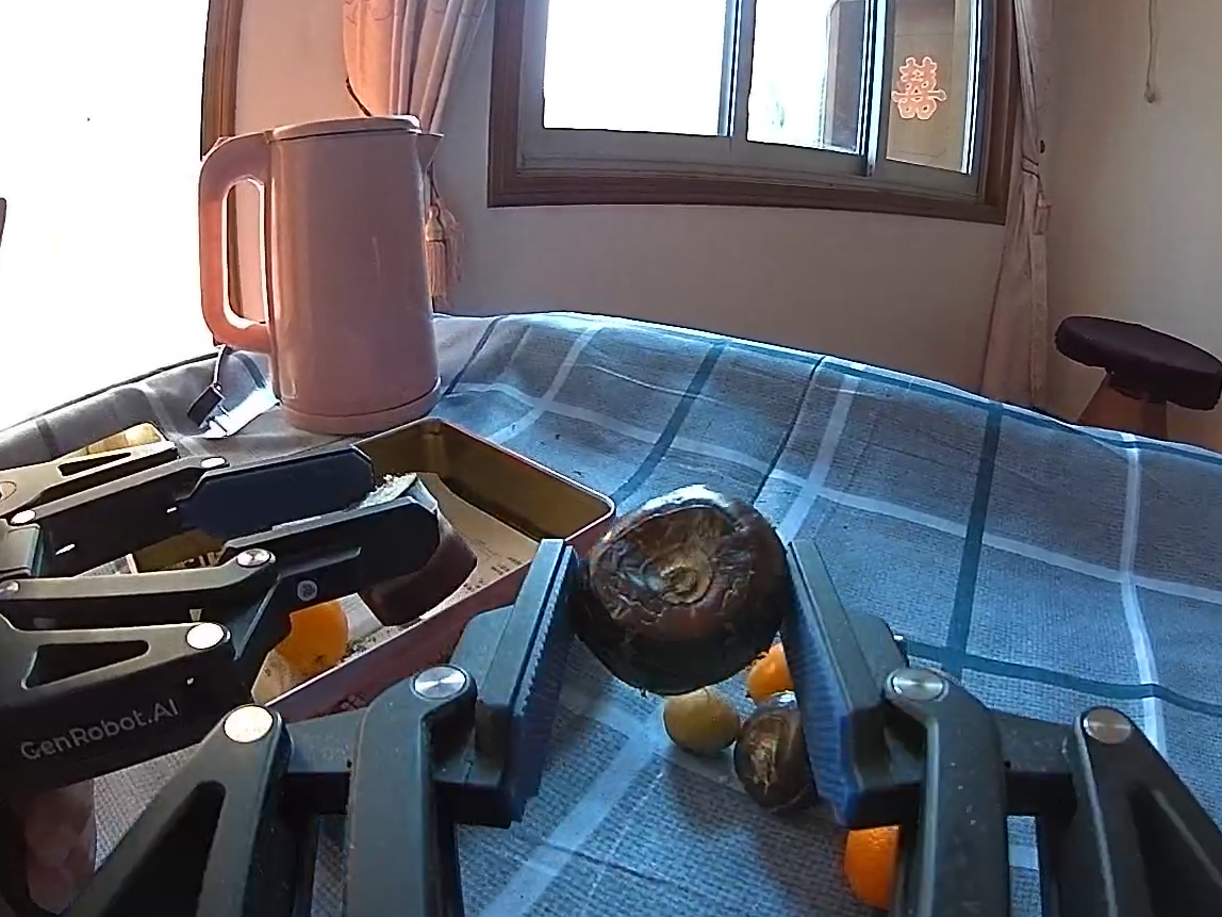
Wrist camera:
Query: Which is it in the photo: is the pink kettle to the left or to the right of the small yellow fruit seen at [703, 724]?
Result: left
Query: Against the small yellow fruit seen at [703, 724] as a reference, what is the depth of the pink kettle relative to the camera? Answer farther or closer.
Result: farther
Query: In image coordinates, must the pink kettle move up or down to reach the small yellow fruit seen at [703, 724]?
Result: down
Query: The pink kettle is where the dark wrinkled round fruit seen at [678, 599] has to end up. Which way does it move, left or right?
Result: left
Query: Which way does the dark wrinkled round fruit seen at [678, 599] have to go in the picture to reach the pink kettle? Up or down?
Result: up
Query: With respect to the camera, is the dark wrinkled round fruit seen at [678, 599] moved farther or closer when it's brought to the pink kettle?
Result: farther
Query: Is the dark wrinkled round fruit seen at [678, 599] too wide for a 0.02 meters grip?
Result: Yes
